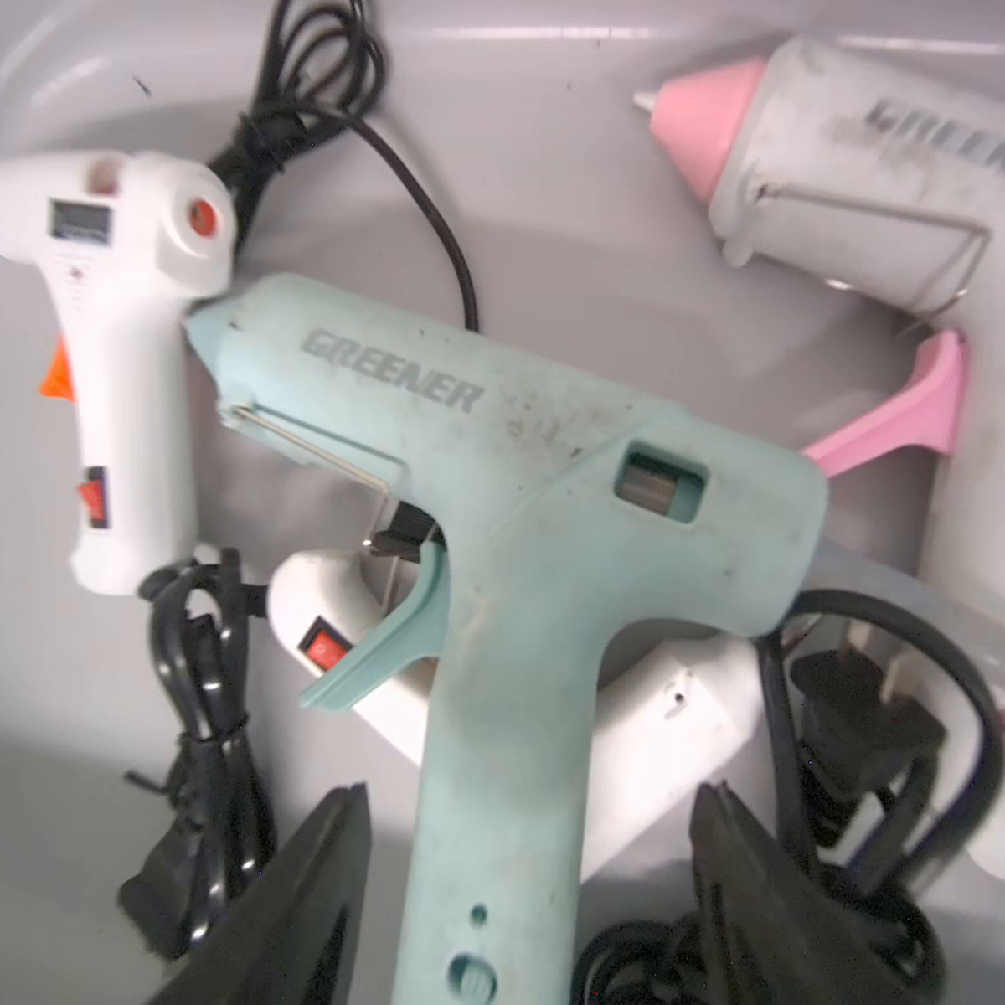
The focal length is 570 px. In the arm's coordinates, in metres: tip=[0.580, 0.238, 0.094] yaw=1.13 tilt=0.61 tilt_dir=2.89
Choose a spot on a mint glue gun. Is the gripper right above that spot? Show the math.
Mint glue gun: pixel (519, 487)
Where the gripper would land: (542, 776)
Error right in the picture ≈ -0.005 m
Error up in the picture ≈ 0.054 m
Picture right, in the arm's axes = (cos(yaw), sin(yaw)) = (cos(1.13), sin(1.13)) = (0.427, 0.904)
Picture up, in the arm's axes = (-sin(yaw), cos(yaw)) = (-0.904, 0.427)
Move = error right × picture right + error up × picture up = -0.005 × (0.427, 0.904) + 0.054 × (-0.904, 0.427) = (-0.051, 0.019) m
Goal = tip + move = (0.580, 0.238) + (-0.051, 0.019) = (0.529, 0.257) m
Length of the move = √((-0.051)² + 0.019²) = 0.054 m
Lined up (within 0.02 m)? 0.054 ≥ 0.02, so no
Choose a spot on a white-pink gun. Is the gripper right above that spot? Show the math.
White-pink gun: pixel (955, 260)
Where the gripper would land: (542, 776)
Error right in the picture ≈ 0.088 m
Error up in the picture ≈ 0.101 m
Picture right, in the arm's axes = (cos(yaw), sin(yaw)) = (cos(1.13), sin(1.13)) = (0.427, 0.904)
Picture up, in the arm's axes = (-sin(yaw), cos(yaw)) = (-0.904, 0.427)
Move = error right × picture right + error up × picture up = 0.088 × (0.427, 0.904) + 0.101 × (-0.904, 0.427) = (-0.054, 0.123) m
Goal = tip + move = (0.580, 0.238) + (-0.054, 0.123) = (0.526, 0.361) m
Length of the move = √((-0.054)² + 0.123²) = 0.134 m
Lined up (within 0.02 m)? 0.134 ≥ 0.02, so no
